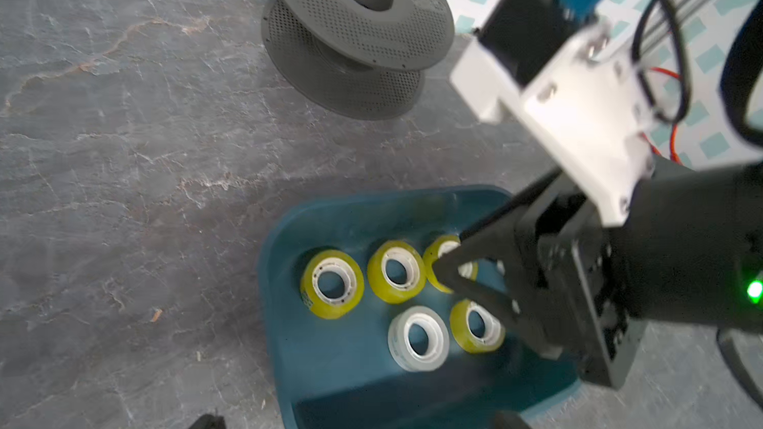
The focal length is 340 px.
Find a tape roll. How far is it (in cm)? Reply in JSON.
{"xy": [329, 261], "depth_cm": 27.6}
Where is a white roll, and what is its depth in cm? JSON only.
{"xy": [414, 362], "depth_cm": 26.4}
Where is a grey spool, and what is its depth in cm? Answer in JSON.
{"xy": [366, 93], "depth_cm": 38.2}
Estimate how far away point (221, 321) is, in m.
0.249
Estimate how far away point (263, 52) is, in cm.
35.9
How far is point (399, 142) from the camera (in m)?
0.375
